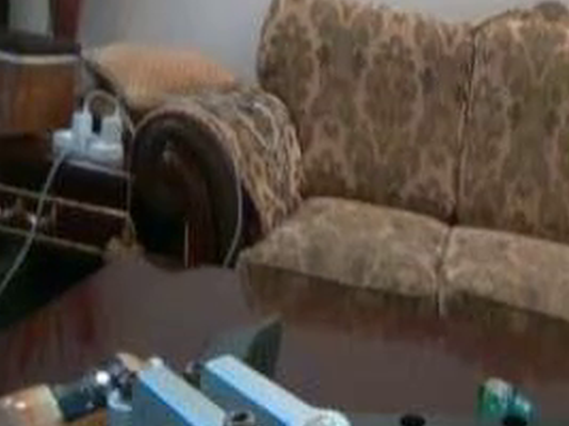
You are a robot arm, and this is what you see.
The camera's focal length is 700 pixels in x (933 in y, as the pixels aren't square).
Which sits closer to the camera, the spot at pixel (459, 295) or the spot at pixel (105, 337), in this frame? the spot at pixel (105, 337)
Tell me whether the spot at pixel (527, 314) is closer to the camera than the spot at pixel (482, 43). yes
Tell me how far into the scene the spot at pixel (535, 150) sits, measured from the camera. 2.21m
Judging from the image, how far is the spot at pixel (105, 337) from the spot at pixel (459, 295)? 0.90m
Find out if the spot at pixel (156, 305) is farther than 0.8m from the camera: yes
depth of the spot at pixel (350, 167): 2.36m
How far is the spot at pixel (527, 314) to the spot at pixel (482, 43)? 0.90m
